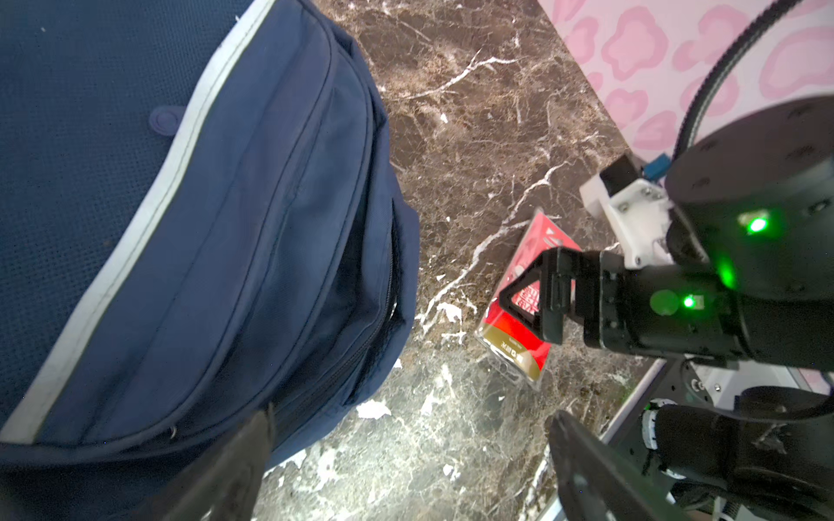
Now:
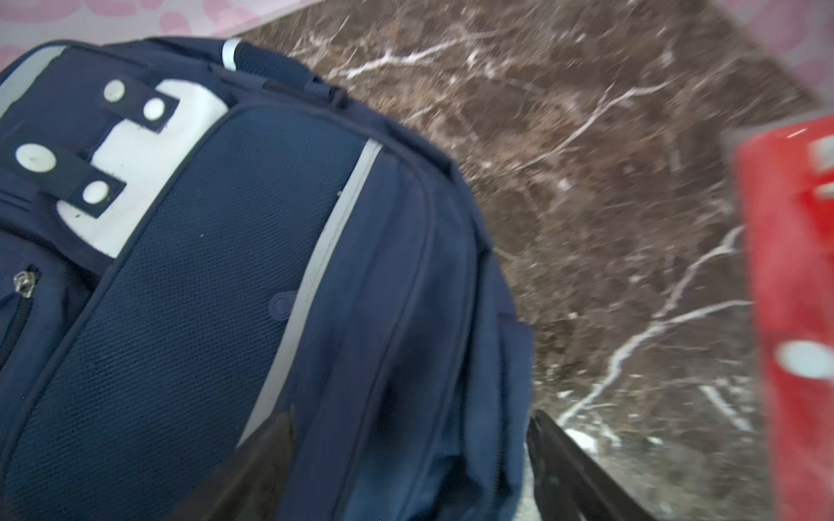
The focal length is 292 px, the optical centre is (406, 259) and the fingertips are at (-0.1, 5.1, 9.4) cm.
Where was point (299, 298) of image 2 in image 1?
[189, 112]
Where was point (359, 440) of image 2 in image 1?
[252, 269]
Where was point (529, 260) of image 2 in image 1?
[416, 173]
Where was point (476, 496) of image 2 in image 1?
[372, 314]
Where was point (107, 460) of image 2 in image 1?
out of view
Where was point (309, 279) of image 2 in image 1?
[201, 93]
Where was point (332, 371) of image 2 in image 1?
[228, 196]
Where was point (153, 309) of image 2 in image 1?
out of view
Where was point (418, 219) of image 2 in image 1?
[322, 54]
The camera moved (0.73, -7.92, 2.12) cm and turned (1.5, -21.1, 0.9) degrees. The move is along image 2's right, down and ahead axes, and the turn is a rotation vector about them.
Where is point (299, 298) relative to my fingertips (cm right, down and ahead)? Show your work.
In image 1: (189, 112)
Lens distortion: small, but non-square pixels can throw off triangulation
Depth ≈ 15.5 cm
Right of the camera ≈ -5.7 cm
Down from the camera ≈ 1.9 cm
Offset = (right, down, depth) − fingertips = (-5.7, 1.9, 15.5) − (-0.1, 5.1, 9.4) = (-5.6, -3.2, 6.1) cm
Is that point where the fingertips would close? no
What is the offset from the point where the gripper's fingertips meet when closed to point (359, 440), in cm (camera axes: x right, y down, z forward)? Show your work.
In image 1: (252, 269)
Lens distortion: small
With the camera's turn undone = (252, 269) rotated by (-1.5, 21.1, -0.9) degrees = (372, 277)
Parallax in y = 277 − 440 = -163 px
Pixels from centre = 277 − 259 = 18 px
Depth = (focal length × move down − pixels from centre × move ahead) / parallax = (292 × (-7.92) − 18 × 2.12) / (-163) = (-2312.64 − 38.16) / (-163) = -2350.8 / (-163) = 14.4 cm
Right of the camera ≈ -2.3 cm
Down from the camera ≈ 8.4 cm
Offset = (right, down, depth) − fingertips = (-2.3, 8.4, 14.4) − (-0.1, 5.1, 9.4) = (-2.2, 3.3, 5.0) cm
Is that point where the fingertips would close? no
